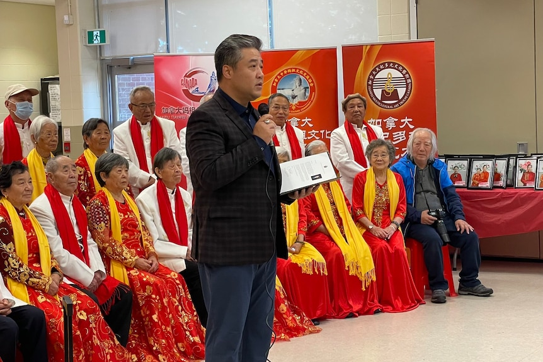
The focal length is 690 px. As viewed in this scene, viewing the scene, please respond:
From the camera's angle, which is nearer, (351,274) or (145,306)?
(145,306)

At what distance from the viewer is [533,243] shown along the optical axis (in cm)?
637

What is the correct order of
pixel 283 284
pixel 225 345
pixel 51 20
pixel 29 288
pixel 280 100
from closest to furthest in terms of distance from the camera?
pixel 225 345
pixel 29 288
pixel 283 284
pixel 280 100
pixel 51 20

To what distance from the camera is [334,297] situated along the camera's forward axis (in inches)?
183

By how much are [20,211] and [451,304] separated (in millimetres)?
3061

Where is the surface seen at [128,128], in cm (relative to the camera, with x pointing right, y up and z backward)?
(-103, 38, -499)

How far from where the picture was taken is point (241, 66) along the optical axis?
213 centimetres

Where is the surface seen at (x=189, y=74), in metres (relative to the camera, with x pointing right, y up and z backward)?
(-0.78, 1.01, -6.54)

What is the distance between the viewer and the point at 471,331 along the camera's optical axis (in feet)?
13.6

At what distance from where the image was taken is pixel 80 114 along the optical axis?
321 inches

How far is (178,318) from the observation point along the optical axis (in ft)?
12.3

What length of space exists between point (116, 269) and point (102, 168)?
0.58m

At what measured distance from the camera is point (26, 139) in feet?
17.2

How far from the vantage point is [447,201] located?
5.46 meters

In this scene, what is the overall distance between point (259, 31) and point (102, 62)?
2099mm

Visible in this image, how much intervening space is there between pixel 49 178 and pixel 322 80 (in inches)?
132

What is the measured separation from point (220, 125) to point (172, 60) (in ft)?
15.0

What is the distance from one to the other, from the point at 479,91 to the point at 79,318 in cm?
460

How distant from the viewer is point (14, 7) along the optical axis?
9547 mm

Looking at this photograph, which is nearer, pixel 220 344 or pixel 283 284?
pixel 220 344

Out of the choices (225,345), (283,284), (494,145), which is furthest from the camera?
(494,145)

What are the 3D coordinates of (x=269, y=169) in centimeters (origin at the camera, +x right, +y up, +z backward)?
(0, 4, -217)

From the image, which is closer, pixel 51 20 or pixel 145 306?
pixel 145 306
